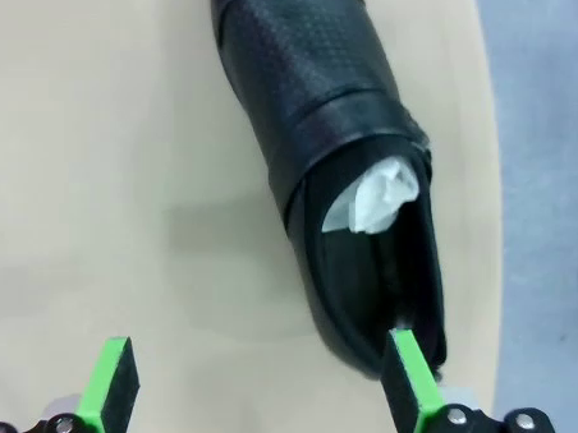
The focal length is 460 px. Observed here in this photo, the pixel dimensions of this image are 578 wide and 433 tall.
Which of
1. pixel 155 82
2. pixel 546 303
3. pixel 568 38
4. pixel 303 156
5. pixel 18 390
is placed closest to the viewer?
pixel 303 156

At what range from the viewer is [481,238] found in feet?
1.015

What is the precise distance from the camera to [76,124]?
0.815 feet

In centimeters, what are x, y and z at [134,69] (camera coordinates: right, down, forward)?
(-8.8, -8.5, 24.9)

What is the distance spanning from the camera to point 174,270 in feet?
0.906

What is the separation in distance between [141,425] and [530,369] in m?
1.594

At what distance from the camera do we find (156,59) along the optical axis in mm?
249

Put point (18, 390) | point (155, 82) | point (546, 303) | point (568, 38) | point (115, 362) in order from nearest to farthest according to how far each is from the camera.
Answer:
point (115, 362)
point (155, 82)
point (18, 390)
point (568, 38)
point (546, 303)

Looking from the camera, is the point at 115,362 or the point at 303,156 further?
the point at 303,156

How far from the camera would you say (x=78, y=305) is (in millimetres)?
270

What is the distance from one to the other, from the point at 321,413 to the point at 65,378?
0.183 metres

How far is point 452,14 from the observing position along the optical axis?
0.901 ft

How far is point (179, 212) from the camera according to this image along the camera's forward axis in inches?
10.62

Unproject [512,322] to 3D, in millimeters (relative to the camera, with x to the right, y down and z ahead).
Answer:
(754, 354, 1411)

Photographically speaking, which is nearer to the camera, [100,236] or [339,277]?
[339,277]

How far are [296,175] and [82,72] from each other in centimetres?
15.2

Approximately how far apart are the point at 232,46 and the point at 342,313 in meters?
0.136

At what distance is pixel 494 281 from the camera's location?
0.319 meters

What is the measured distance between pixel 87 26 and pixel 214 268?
16.6 centimetres

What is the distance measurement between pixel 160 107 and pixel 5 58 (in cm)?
10.4

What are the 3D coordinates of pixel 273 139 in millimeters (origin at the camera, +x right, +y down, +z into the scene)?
(-7, -33, 196)

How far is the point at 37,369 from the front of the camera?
0.273 meters

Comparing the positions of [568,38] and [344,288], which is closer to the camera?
[344,288]
